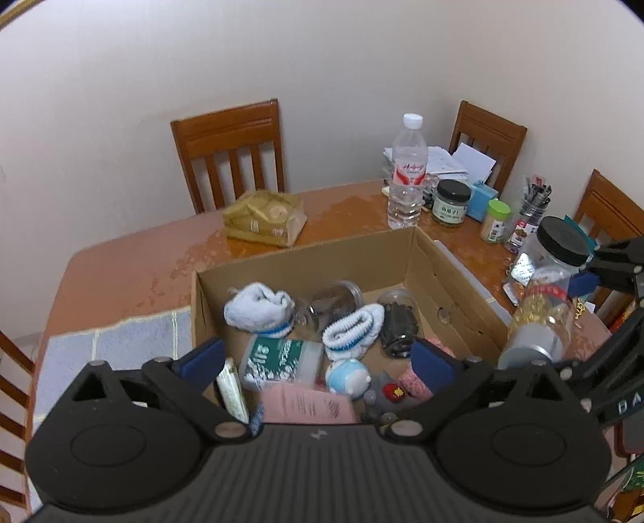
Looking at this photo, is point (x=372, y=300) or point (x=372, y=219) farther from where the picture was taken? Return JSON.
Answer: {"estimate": "point (x=372, y=219)"}
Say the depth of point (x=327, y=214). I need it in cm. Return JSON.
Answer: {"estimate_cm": 59.9}
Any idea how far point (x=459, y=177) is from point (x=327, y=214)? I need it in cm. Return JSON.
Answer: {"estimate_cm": 70.2}
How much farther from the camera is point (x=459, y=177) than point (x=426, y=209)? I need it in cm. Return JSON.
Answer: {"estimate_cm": 40.3}
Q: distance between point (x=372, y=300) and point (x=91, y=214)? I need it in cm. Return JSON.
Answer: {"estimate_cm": 113.0}
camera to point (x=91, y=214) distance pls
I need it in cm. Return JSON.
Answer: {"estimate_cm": 92.2}
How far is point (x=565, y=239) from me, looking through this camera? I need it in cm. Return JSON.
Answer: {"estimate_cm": 30.3}
